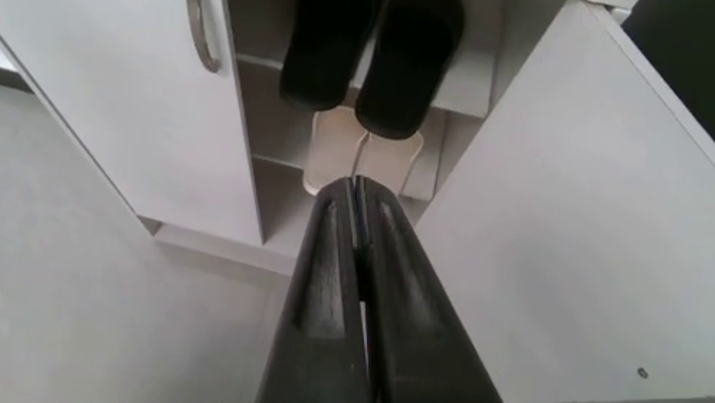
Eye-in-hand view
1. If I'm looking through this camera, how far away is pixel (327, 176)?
699 mm.
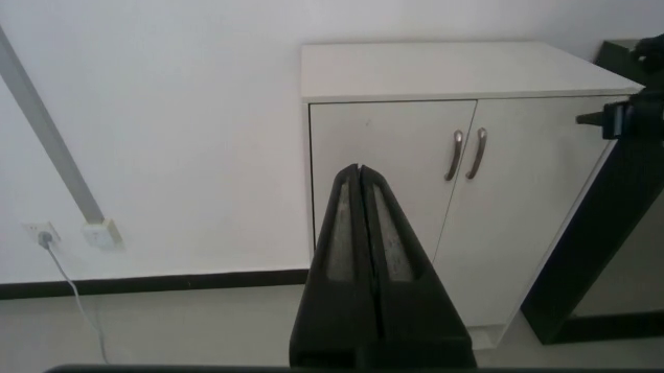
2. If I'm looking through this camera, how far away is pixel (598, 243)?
750 mm.
